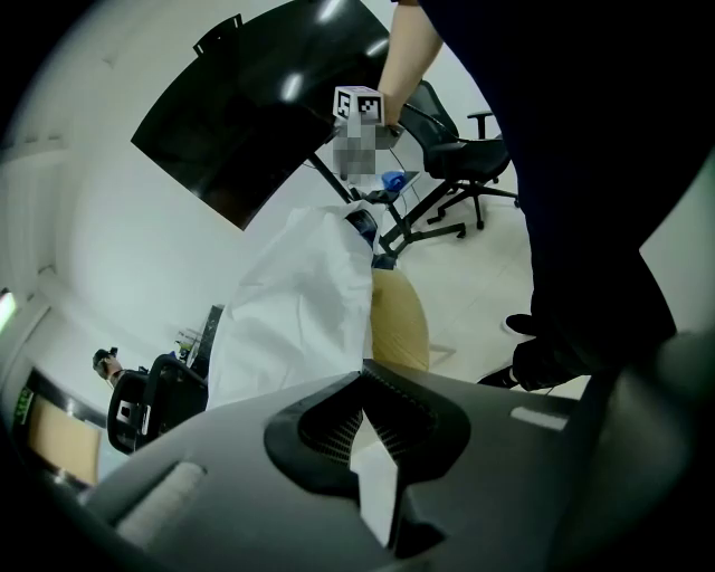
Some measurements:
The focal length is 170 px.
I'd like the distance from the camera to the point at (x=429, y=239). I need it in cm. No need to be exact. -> around 129 cm
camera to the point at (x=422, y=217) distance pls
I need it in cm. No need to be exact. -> around 147 cm
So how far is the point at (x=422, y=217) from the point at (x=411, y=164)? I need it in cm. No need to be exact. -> around 49 cm
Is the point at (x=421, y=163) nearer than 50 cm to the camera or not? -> no
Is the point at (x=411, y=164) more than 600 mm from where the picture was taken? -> yes
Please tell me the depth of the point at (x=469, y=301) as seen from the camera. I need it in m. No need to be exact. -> around 0.89 m
